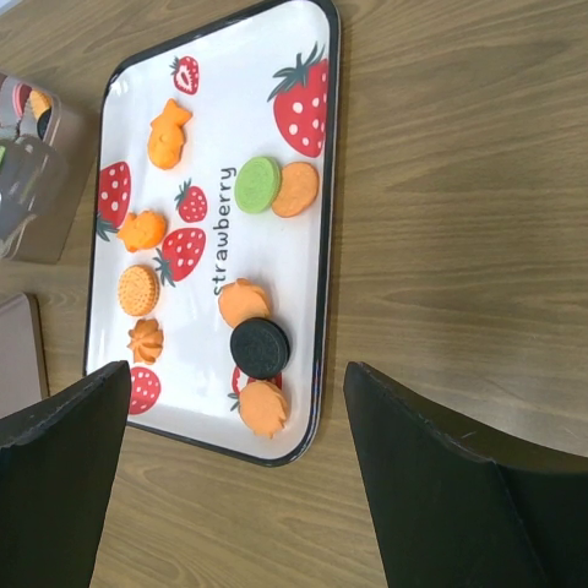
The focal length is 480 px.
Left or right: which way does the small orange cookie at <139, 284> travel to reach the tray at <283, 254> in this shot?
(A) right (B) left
A

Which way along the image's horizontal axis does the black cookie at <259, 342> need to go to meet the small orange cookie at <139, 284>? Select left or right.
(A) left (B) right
A

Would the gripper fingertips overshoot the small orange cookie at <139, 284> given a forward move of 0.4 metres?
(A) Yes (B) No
A

